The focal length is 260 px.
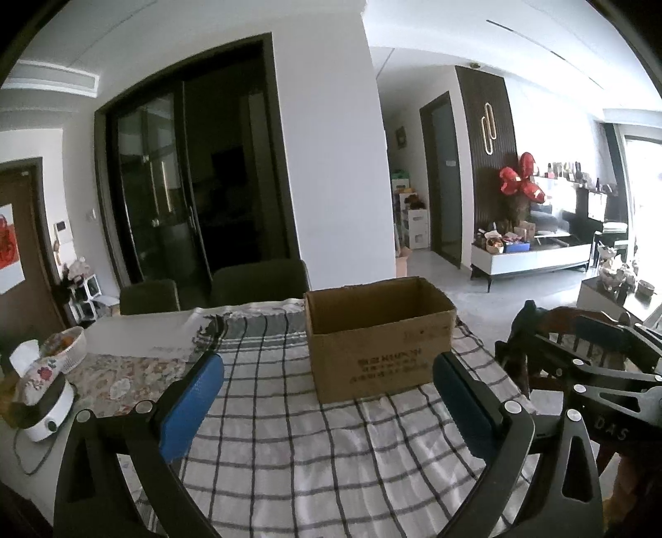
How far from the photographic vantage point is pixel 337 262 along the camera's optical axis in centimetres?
157.5

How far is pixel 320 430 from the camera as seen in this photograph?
1.140ft

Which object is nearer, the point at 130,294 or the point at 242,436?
the point at 242,436

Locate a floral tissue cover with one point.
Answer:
[35,373]

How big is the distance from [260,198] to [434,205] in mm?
2592

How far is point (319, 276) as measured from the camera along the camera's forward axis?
1604mm

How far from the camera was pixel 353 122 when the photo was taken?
50.02 inches

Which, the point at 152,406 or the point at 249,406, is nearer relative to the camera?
the point at 152,406

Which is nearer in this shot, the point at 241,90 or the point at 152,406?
the point at 152,406

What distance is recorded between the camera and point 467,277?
96.87 inches

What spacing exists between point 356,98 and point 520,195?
1.958 m

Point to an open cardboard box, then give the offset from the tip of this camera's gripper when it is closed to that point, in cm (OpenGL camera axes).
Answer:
(379,344), offset (7.4, -5.5, -22.4)

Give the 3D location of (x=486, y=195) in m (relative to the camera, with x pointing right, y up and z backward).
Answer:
(1.609, 0.870, -2.125)

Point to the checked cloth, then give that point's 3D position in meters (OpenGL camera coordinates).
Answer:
[315, 447], at (-0.019, -0.244, -0.318)

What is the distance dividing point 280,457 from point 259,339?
35.0cm

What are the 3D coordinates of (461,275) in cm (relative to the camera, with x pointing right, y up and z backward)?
(147.4, 7.2, -255.5)

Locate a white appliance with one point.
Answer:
(44, 410)

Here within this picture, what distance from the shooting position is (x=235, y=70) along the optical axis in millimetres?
1224

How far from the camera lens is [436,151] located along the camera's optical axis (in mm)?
2847

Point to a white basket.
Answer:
(68, 346)

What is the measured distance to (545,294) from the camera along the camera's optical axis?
1.856 m

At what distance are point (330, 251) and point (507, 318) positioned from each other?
4.994 feet
